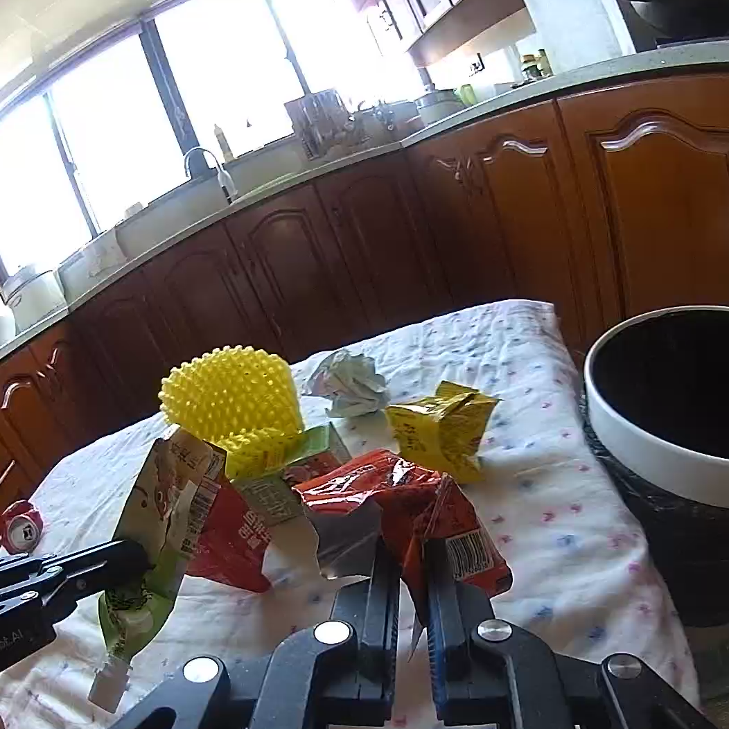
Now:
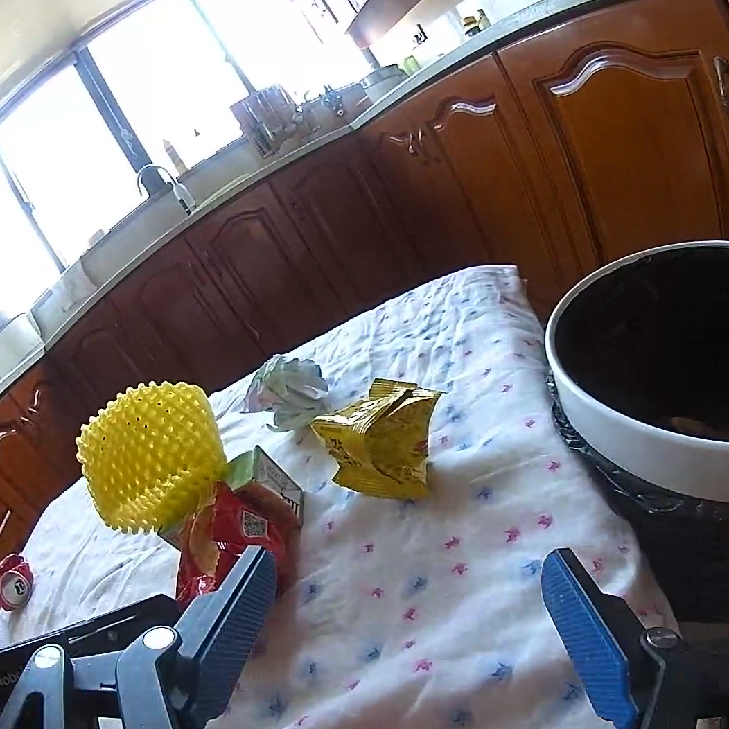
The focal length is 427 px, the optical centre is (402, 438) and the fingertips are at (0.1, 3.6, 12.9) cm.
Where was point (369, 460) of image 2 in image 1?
[438, 445]
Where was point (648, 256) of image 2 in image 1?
[674, 312]
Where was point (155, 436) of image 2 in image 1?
[239, 394]
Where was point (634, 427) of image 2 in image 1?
[648, 440]
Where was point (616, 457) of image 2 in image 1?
[632, 464]
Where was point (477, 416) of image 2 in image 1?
[520, 424]
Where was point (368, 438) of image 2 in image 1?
[439, 427]
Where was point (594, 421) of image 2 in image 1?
[618, 434]
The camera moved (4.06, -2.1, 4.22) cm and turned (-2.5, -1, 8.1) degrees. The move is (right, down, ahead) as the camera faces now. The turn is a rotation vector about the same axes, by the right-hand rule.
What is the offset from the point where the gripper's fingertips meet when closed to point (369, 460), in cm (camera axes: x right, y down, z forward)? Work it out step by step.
Match in image 1: (438, 445)
Lens distortion: small
Corrected for the turn = (438, 445) rotated by (2.5, 1, -8.1) degrees = (445, 421)
Shift in x = 445 - 369 = 76 px
Pixels from centre = 445 - 402 = 43 px
Depth = (focal length * move right - pixels from centre * move ahead) / shift = (427 * 4.06 - 43 * 4.22) / 76 = (1733.62 - 181.46) / 76 = 1552.16 / 76 = 20.4 cm
Right of the camera = (x - centre x) * depth / focal length = (369 - 402) * 20.4 / 427 = -1.6 cm
Down from the camera = (y - centre y) * depth / focal length = (460 - 438) * 20.4 / 427 = 1.1 cm
From the fingertips = (right, down, depth) - fingertips = (-1.6, 1.1, 20.4) - (0.1, 3.6, 12.9) = (-1.7, -2.5, 7.5) cm
Would closing now pinch that exact spot? no
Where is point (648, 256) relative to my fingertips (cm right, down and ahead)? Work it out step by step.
Match in image 1: (674, 312)
Lens distortion: too large to triangulate
Depth by eye: about 24.0 cm
Right of the camera: about 17.0 cm
Down from the camera: about -12.6 cm
From the fingertips = (right, down, depth) - fingertips = (17.0, -12.6, 24.0) - (0.1, 3.6, 12.9) = (16.9, -16.2, 11.1) cm
Would closing now pinch that exact spot? no
